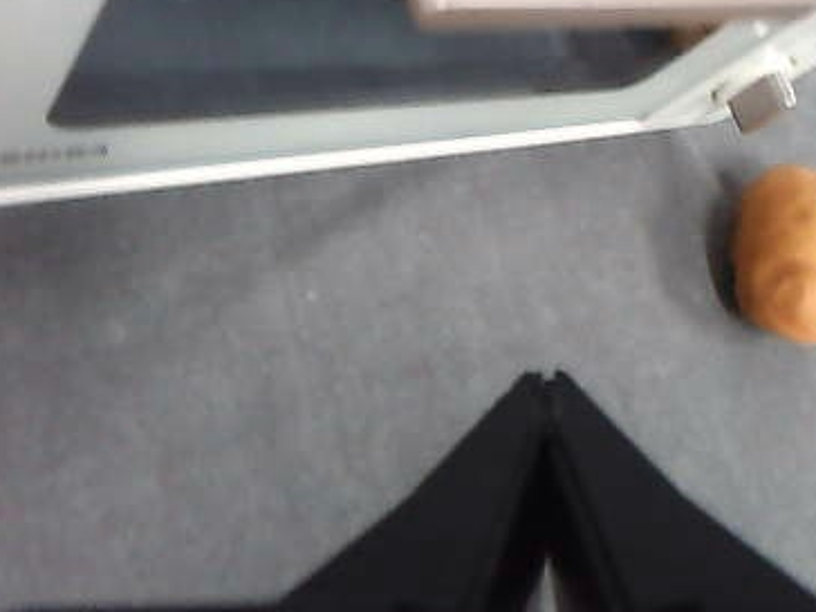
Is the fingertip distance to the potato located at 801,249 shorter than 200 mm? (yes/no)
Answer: no
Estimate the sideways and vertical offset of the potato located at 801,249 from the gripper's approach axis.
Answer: right by 117 mm / down by 113 mm
